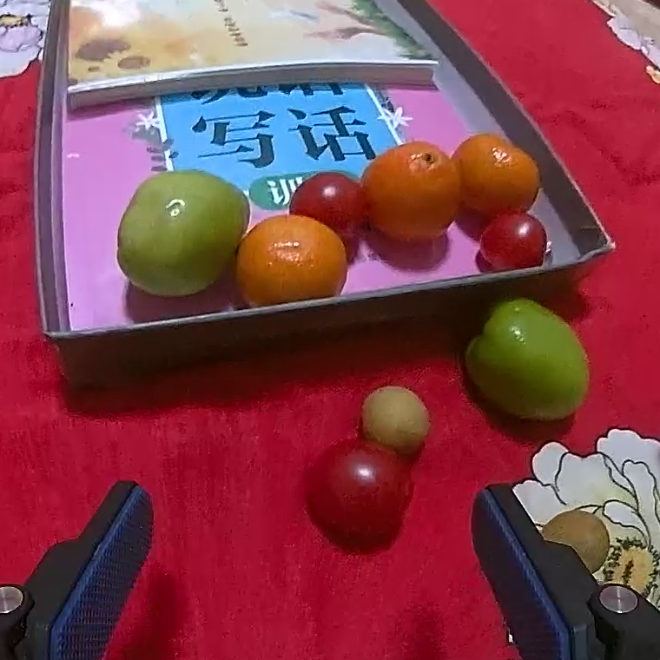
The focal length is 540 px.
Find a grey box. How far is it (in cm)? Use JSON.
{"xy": [328, 323], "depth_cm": 18.0}
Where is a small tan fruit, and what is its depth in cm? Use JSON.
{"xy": [396, 419], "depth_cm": 17.7}
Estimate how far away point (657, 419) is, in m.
0.208
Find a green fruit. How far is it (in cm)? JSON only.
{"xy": [180, 231], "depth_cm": 16.1}
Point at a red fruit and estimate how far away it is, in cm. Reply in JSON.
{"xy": [359, 494], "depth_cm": 16.1}
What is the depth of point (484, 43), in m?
0.319
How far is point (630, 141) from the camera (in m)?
0.307
